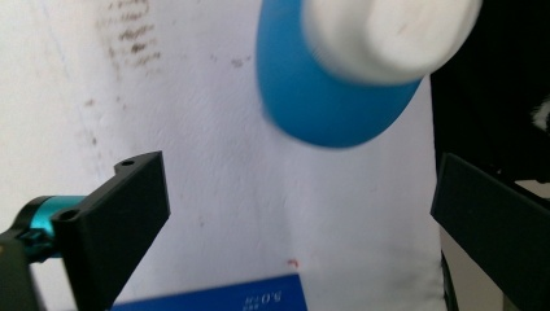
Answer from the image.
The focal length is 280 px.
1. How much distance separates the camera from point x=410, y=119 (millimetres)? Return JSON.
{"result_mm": 251}
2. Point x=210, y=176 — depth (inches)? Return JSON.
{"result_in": 9.8}
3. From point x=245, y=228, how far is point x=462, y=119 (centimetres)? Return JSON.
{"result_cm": 27.9}
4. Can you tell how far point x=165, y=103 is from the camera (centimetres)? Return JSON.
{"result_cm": 23.5}
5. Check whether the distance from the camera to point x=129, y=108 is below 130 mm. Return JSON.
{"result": false}
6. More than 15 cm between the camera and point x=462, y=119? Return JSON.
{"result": true}
